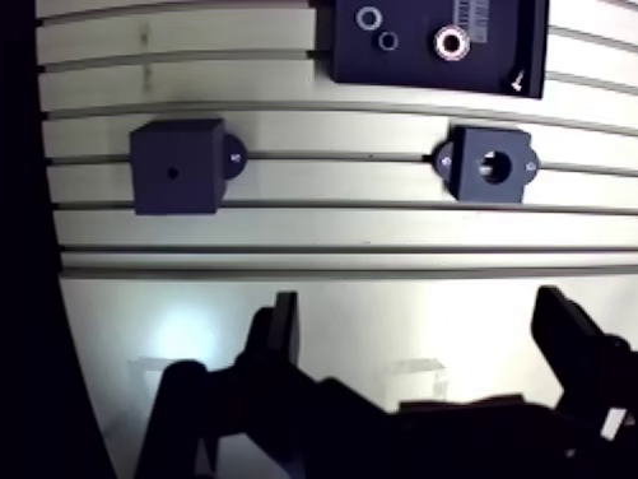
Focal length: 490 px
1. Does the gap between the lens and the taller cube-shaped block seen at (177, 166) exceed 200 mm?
Yep
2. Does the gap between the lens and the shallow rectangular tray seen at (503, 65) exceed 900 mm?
Nope
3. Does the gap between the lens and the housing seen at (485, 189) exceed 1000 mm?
Nope
